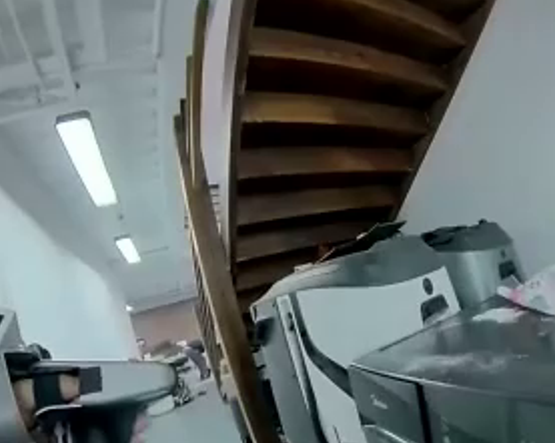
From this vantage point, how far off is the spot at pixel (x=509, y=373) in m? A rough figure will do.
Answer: 0.2
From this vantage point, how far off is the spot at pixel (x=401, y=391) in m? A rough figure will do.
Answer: 0.3
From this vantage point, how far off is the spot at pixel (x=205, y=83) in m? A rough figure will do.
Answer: 1.6
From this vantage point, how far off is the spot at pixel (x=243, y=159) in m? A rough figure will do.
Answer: 1.5
